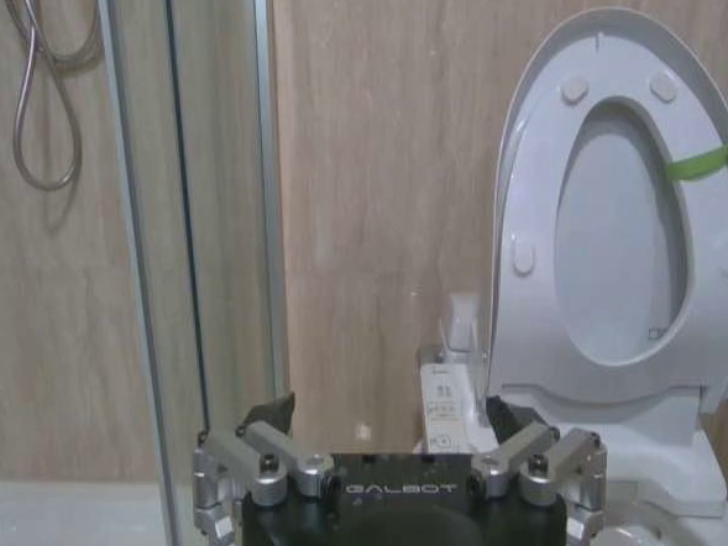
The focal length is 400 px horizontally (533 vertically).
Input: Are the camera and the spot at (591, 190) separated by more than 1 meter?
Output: no
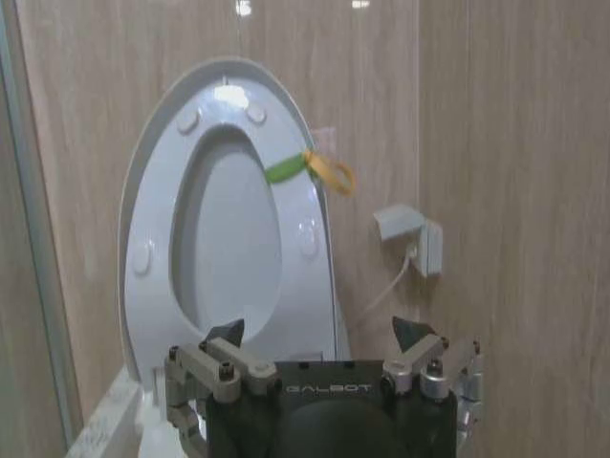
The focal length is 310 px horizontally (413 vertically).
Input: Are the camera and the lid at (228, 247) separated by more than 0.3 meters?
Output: yes
